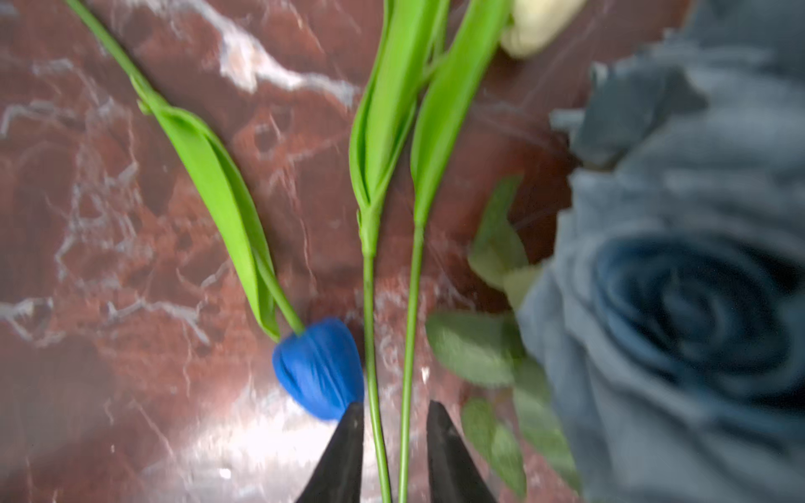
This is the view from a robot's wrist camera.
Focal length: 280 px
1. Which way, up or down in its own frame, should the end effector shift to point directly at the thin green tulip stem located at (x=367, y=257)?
Move the gripper up.
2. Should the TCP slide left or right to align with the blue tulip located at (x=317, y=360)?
Left, that's it.
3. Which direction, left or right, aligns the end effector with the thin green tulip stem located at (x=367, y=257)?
Going by the photo, left.
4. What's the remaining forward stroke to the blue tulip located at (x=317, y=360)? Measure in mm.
It's 20 millimetres.
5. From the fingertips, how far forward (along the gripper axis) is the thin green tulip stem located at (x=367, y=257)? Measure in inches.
2.3 inches forward.
